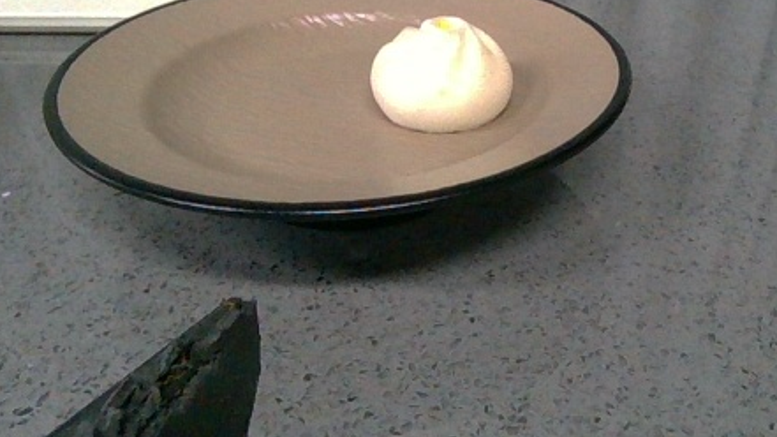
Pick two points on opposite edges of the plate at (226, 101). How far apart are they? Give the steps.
Actual size: about 20.5 cm
Endpoints: (44, 110), (629, 87)
Size in pixels = sqrt((629 - 44)^2 + (110 - 87)^2) = 585 px
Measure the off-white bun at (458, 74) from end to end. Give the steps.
Actual size: about 5.7 cm
Endpoints: (370, 74), (511, 74)
Size in pixels = 511 - 370 = 141 px
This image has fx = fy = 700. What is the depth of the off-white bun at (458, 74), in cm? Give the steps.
Distance from the camera = focal length * actual size / size in pixels = 700 * 5.7 / 141 = 28.3 cm
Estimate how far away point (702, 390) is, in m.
0.197
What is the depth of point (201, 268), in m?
0.242
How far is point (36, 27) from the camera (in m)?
0.437
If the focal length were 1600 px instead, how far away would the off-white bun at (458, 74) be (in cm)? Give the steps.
Distance from the camera = focal length * actual size / size in pixels = 1600 * 5.7 / 141 = 64.7 cm
